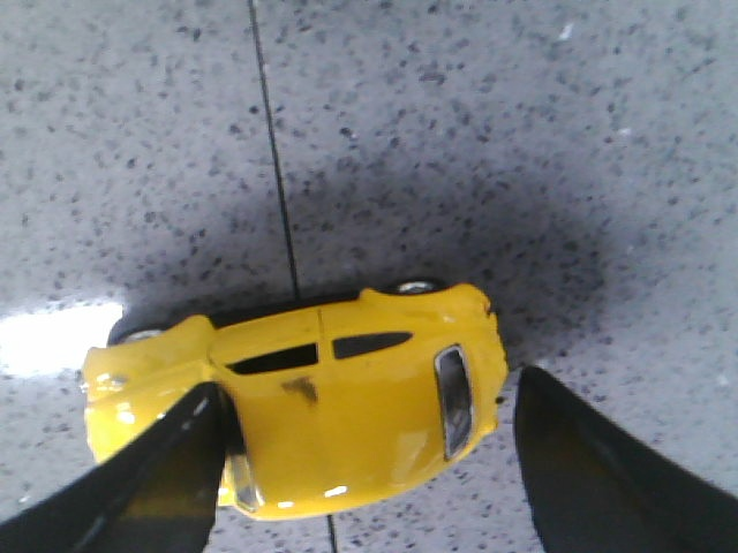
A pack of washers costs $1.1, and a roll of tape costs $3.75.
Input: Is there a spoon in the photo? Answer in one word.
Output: No
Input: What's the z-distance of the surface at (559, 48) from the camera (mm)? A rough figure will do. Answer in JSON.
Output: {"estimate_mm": 149}
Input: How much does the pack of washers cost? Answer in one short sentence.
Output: The pack of washers costs $1.1.
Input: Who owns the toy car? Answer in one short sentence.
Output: I can't tell from the photo who owns the toy car.
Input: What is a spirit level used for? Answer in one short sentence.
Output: A spirit level is used to check whether a surface is level or upright.
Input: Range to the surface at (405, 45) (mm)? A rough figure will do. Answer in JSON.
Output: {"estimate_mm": 143}
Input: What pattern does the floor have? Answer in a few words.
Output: Dark speckles on grey
